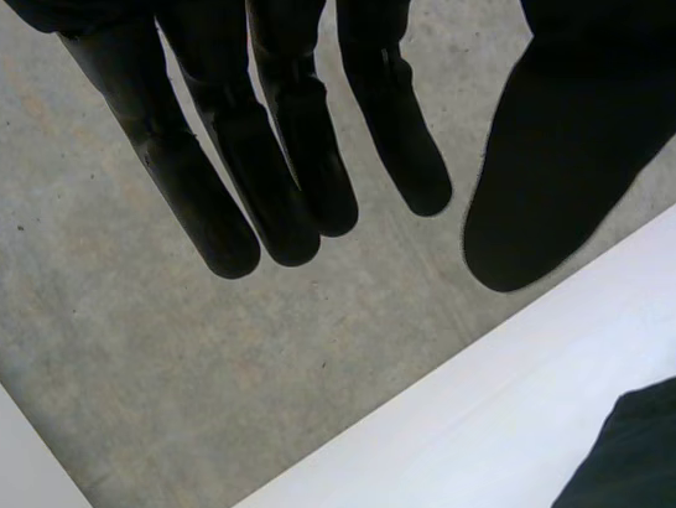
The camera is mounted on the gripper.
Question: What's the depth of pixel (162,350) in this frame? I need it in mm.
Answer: 662 millimeters

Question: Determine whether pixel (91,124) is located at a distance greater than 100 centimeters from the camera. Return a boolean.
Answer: False

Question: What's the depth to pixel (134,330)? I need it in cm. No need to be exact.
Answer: 66 centimeters

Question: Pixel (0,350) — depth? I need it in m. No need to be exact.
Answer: 0.63 meters

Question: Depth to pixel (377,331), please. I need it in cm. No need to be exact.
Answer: 71 centimeters

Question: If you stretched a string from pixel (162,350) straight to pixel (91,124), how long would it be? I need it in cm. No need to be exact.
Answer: 31 centimeters

